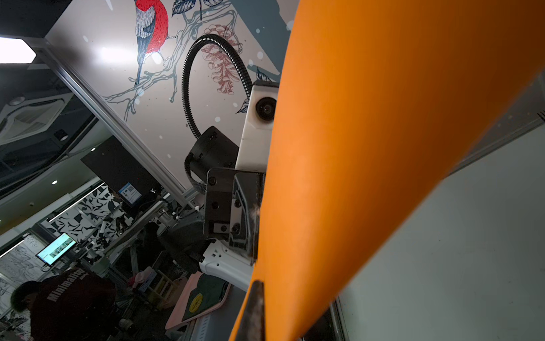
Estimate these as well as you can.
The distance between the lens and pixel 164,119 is 66.8 centimetres.
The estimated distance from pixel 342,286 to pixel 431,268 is 55.4 centimetres.
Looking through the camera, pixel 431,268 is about 49.4 centimetres away.
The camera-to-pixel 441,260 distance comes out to 49.3 centimetres.
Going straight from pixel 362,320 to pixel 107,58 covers 88.6 centimetres.
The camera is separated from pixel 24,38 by 48.9 centimetres.
